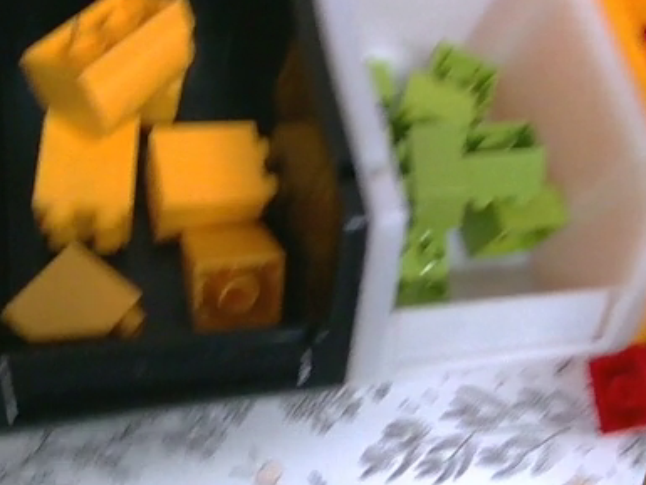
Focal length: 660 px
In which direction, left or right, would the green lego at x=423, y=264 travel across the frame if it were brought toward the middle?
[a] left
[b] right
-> a
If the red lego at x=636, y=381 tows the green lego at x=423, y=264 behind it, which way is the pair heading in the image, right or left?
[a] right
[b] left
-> a
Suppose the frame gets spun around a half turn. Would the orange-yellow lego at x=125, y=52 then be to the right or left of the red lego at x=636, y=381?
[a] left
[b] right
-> b
